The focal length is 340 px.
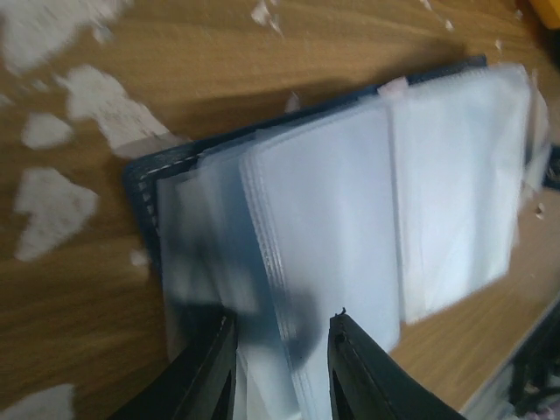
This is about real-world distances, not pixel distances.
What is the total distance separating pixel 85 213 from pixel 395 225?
0.310 ft

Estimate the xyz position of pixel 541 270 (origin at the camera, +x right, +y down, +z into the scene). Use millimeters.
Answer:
(233, 51, 301)

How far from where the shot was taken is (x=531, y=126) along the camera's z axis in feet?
0.711

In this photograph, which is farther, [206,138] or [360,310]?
[360,310]

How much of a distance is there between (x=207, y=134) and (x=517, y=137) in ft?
0.402

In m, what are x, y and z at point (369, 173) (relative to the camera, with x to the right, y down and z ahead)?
(0.028, -0.012, 0.104)

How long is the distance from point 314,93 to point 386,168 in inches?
1.30

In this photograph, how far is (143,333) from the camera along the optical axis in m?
0.085

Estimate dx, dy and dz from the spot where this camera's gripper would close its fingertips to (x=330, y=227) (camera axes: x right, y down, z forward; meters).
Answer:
(0.014, -0.030, 0.001)

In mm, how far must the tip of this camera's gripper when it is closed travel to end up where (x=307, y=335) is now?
9

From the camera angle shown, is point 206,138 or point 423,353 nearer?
point 206,138

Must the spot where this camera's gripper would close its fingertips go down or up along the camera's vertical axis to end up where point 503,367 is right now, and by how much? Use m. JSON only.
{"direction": "down", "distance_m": 0.096}

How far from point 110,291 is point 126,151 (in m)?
0.032

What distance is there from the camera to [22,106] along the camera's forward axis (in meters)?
0.062

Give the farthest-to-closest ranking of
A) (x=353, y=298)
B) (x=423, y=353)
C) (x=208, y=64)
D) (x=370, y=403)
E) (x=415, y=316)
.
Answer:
(x=423, y=353) > (x=415, y=316) > (x=353, y=298) > (x=208, y=64) > (x=370, y=403)

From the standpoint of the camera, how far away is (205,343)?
0.246ft

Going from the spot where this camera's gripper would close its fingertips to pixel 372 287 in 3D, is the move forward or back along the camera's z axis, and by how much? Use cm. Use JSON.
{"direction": "forward", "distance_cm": 2.3}

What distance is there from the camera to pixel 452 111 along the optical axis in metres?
0.118

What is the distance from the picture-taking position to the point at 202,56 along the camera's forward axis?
81 mm

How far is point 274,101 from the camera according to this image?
9.6cm

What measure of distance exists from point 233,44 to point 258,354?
83 millimetres

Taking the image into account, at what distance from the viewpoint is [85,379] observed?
3.10 inches

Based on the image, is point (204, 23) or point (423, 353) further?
point (423, 353)

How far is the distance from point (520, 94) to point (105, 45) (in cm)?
14.0

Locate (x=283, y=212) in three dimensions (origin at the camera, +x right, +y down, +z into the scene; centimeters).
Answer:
(0.1, 0.0, 8.3)

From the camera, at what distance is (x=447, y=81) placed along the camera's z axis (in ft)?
0.378

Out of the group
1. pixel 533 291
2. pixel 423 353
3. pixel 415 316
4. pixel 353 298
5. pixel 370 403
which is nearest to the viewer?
pixel 370 403
